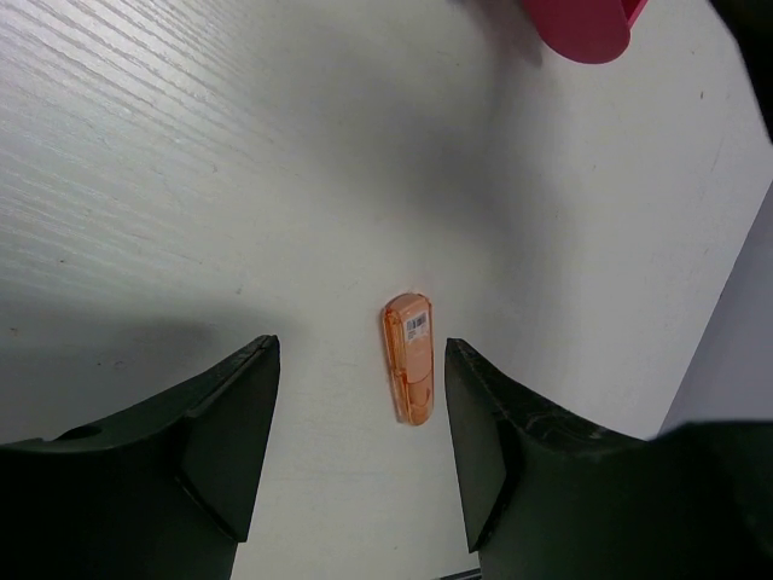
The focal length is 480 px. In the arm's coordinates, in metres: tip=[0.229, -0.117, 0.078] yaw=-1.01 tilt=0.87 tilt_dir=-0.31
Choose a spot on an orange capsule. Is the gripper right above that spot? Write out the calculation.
Orange capsule: at (407, 357)
Where the gripper would land: (255, 291)
Offset right in the image ≈ 0.077 m
Offset up in the image ≈ -0.054 m
Image right, in the arm's axes = (cos(yaw), sin(yaw)) = (cos(-1.01), sin(-1.01)) = (0.532, -0.847)
Image up, in the arm's axes = (-sin(yaw), cos(yaw)) = (0.847, 0.532)
Move = offset right × image right + offset up × image up = 0.077 × (0.532, -0.847) + (-0.054) × (0.847, 0.532) = (-0.005, -0.094) m
Goal = tip + move = (0.229, -0.117) + (-0.005, -0.094) = (0.224, -0.211) m
Length of the move = √((-0.005)² + (-0.094)²) = 0.094 m
Lined up (within 0.02 m)? 0.094 ≥ 0.02, so no
